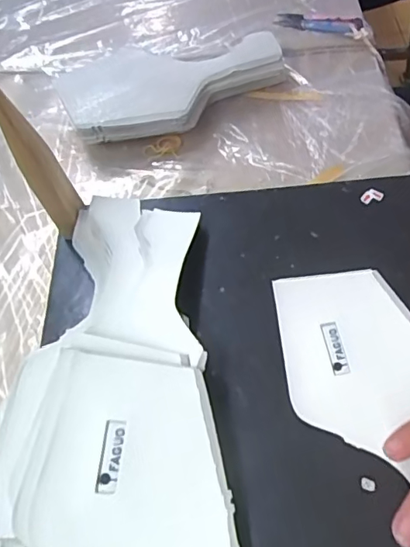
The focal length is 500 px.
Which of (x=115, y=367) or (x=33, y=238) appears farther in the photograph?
(x=33, y=238)

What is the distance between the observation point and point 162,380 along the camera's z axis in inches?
12.37

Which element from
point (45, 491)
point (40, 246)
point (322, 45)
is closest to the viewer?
point (45, 491)

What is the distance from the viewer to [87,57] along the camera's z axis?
20.99 inches

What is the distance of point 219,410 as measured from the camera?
333 millimetres

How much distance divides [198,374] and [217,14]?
1.409ft

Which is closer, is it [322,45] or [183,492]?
[183,492]

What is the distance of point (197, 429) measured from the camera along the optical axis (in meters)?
0.31

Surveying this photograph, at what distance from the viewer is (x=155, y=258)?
0.37 meters

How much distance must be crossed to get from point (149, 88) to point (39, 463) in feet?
1.03

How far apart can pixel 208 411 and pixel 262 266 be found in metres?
0.11

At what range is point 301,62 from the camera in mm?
504

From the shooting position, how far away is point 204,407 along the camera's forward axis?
31.1 centimetres

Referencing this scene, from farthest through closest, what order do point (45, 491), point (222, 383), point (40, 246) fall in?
1. point (40, 246)
2. point (222, 383)
3. point (45, 491)

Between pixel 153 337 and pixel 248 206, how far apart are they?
0.13m

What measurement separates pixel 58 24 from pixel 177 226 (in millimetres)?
352

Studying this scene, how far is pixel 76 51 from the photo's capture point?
0.54 meters

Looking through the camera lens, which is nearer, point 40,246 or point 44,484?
point 44,484

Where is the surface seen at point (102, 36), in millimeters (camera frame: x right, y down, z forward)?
(-117, -267, 542)

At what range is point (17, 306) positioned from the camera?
408 mm

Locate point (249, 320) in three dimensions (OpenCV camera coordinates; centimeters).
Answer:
(3.2, 3.1, 35.8)

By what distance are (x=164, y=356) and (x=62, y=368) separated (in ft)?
0.19

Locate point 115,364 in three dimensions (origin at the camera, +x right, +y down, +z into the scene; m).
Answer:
(-0.052, 0.051, 0.313)
